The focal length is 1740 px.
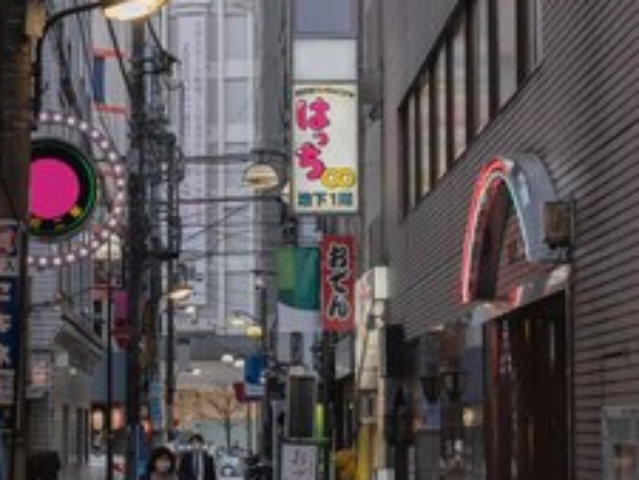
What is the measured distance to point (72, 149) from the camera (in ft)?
63.6

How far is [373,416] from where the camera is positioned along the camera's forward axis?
31454 millimetres

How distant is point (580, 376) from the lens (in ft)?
45.7

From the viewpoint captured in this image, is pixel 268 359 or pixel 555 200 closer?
pixel 555 200

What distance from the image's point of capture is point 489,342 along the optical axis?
703 inches

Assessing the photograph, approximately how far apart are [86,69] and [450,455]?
2656cm

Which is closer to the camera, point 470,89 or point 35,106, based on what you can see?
point 35,106

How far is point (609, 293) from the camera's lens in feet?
42.9

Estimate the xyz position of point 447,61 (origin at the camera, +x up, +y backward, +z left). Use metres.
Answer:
(2.31, -22.77, -1.65)

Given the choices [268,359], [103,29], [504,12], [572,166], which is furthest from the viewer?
[268,359]

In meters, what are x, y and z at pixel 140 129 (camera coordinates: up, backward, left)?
(2.55, -40.05, 4.12)

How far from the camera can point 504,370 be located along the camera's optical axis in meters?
17.2

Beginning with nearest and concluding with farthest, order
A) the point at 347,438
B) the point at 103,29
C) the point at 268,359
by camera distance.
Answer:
1. the point at 347,438
2. the point at 103,29
3. the point at 268,359

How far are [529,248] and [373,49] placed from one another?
20365 mm

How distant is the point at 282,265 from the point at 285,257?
72 cm

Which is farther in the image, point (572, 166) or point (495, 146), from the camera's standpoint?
point (495, 146)

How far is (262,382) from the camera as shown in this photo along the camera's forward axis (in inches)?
2718

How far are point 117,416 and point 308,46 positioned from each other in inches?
1228

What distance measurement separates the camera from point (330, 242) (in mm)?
34338

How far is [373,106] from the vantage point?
35.7m

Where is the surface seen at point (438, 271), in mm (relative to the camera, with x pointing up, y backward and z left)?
(-408, -22739, -1543)

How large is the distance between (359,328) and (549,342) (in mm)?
17894

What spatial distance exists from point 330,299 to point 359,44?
5.66 m
